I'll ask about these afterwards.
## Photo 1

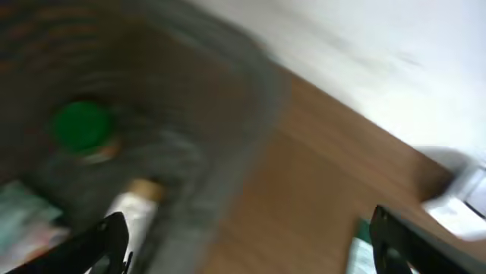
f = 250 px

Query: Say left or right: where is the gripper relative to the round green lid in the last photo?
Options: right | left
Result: right
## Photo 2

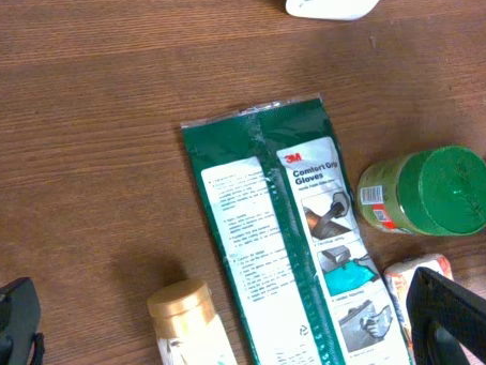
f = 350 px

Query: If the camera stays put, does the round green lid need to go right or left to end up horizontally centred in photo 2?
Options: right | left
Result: left
